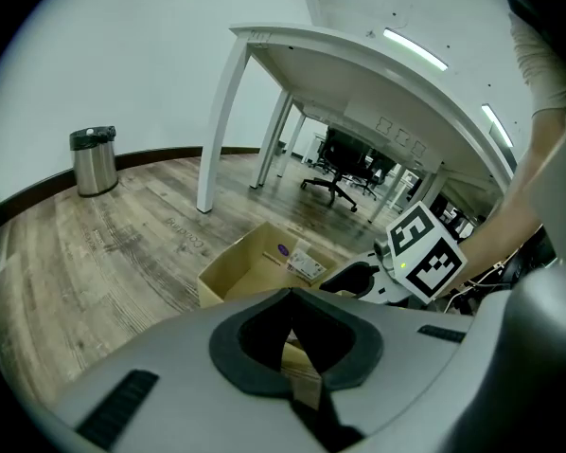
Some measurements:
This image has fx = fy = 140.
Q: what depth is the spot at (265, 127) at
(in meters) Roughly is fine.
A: 1.95 m
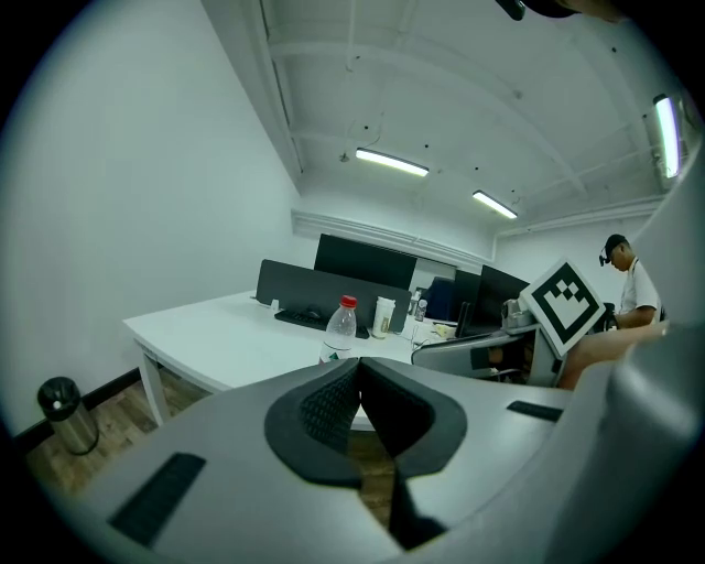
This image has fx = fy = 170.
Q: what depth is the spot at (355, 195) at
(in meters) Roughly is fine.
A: 3.48 m
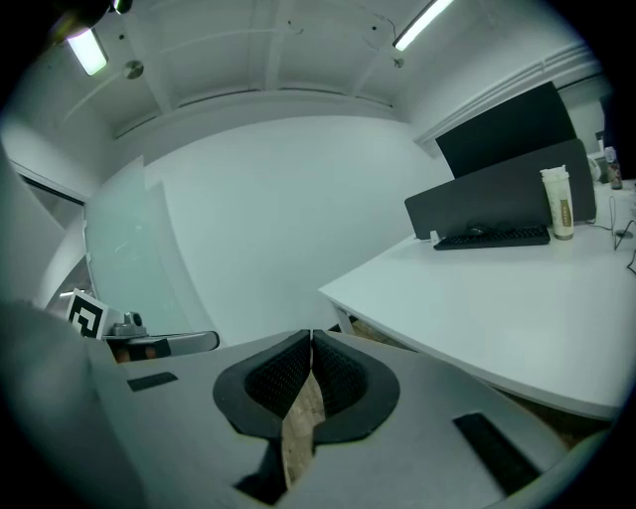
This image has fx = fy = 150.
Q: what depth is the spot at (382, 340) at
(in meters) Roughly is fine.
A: 1.12 m
